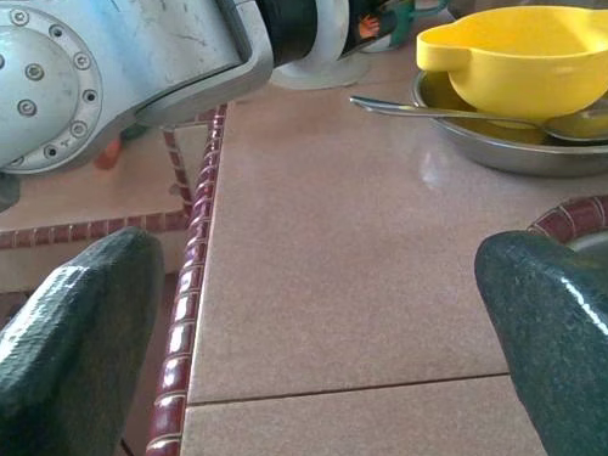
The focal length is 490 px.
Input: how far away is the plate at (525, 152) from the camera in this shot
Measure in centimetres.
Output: 27.3 centimetres.
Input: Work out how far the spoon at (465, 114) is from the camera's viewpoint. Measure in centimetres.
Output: 30.2 centimetres.
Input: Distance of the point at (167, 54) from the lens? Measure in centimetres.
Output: 16.5 centimetres.
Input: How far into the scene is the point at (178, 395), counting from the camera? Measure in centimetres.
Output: 20.6 centimetres.
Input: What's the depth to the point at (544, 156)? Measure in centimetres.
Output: 26.8 centimetres.
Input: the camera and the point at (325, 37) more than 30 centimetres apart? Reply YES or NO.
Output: NO.
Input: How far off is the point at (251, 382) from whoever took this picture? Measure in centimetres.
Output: 20.7 centimetres.
